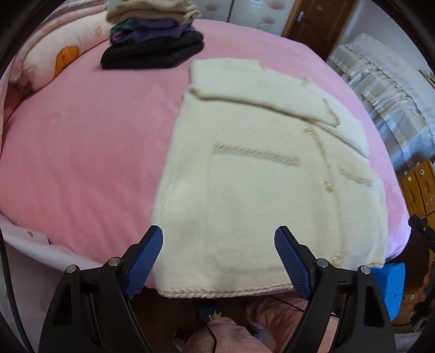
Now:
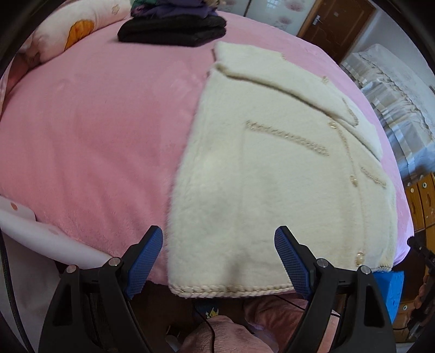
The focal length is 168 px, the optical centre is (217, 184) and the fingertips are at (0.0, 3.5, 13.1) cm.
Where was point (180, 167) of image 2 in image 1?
[156, 195]
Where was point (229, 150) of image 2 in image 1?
[198, 175]
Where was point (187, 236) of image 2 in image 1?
[164, 250]
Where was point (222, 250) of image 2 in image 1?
[195, 260]
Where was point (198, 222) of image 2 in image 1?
[172, 239]
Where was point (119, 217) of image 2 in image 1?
[114, 237]
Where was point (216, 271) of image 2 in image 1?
[192, 276]
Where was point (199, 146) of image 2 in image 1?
[171, 175]
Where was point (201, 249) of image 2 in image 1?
[177, 259]
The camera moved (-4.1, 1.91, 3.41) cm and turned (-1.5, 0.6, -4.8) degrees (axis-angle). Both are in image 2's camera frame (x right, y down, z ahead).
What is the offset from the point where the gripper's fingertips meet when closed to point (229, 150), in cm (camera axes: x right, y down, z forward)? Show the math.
In image 1: (198, 175)
Lens distortion: small
Corrected for the turn = (198, 175) rotated by (1.5, -0.6, 4.8) degrees = (197, 169)
Shift in x = 197 - 229 = -32 px
Pixels from centre = 197 - 217 = -20 px
Depth = (focal length × move right - pixels from centre × move ahead) / shift = (168 × (-4.1) - (-20) × 3.41) / (-32) = (-688.8 - (-68.2)) / (-32) = -620.6 / (-32) = 19.4 cm
Right of the camera = (x - centre x) × depth / focal length = (229 - 217) × 19.4 / 168 = 1.4 cm
Down from the camera = (y - centre y) × depth / focal length = (150 - 184) × 19.4 / 168 = -3.9 cm
Offset = (right, down, depth) - fingertips = (1.4, -3.9, 19.4) - (0.0, 3.5, 13.1) = (1.4, -7.4, 6.3) cm
Would the fingertips close on that exact spot? no
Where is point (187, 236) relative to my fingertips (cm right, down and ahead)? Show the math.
In image 1: (164, 250)
Lens distortion: too large to triangulate
Estimated depth ≈ 14.4 cm
Right of the camera ≈ -2.7 cm
Down from the camera ≈ 4.6 cm
Offset = (right, down, depth) - fingertips = (-2.7, 4.6, 14.4) - (0.0, 3.5, 13.1) = (-2.7, 1.1, 1.3) cm
Would the fingertips close on that exact spot? maybe
